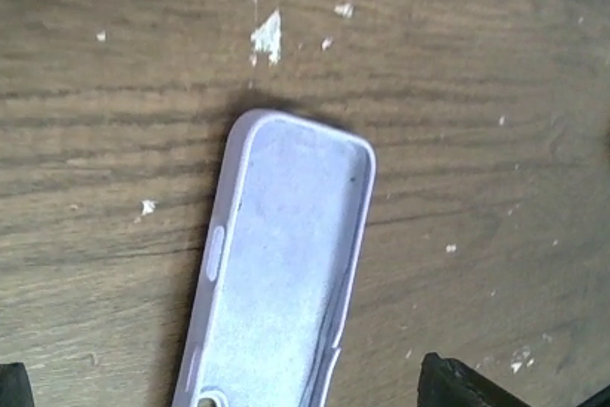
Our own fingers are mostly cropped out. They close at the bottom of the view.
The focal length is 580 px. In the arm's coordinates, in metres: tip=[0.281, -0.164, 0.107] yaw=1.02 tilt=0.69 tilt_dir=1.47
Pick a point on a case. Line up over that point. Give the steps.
Case: pixel (296, 181)
Where the gripper would land: (27, 260)
Error right in the picture: about 0.107 m
Error up in the picture: about 0.014 m
Picture right, in the arm's axes = (cos(yaw), sin(yaw)) = (cos(1.02), sin(1.02)) = (0.523, 0.852)
Picture up, in the arm's axes = (-sin(yaw), cos(yaw)) = (-0.852, 0.523)
Move = error right * picture right + error up * picture up = 0.107 * (0.523, 0.852) + 0.014 * (-0.852, 0.523) = (0.044, 0.098) m
Target = tip + move = (0.281, -0.164) + (0.044, 0.098) = (0.325, -0.066) m
Distance to move = sqrt(0.044^2 + 0.098^2) = 0.107 m
Lined up before the move (within 0.02 m)? 0.107 >= 0.02, so no
